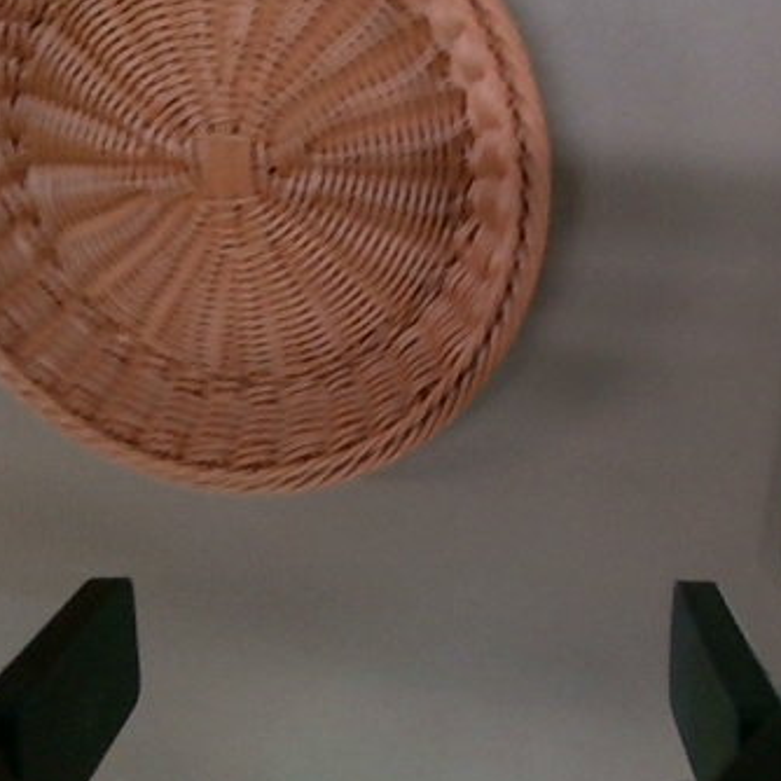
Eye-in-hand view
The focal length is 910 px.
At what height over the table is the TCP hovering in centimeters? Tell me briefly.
The fingertips are 27.5cm off the table.

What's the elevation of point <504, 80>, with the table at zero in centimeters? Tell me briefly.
Measured up from the table, point <504, 80> is at 5.8cm.

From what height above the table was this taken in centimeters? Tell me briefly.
The lens's height over the table is 41.0cm.

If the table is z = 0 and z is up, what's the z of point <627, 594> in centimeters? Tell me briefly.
Point <627, 594> is 0.0cm above the table.

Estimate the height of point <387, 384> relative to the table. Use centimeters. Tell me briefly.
Point <387, 384> is 2.7cm above the table.

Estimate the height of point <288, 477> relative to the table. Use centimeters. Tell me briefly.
Measured up from the table, point <288, 477> is at 5.4cm.

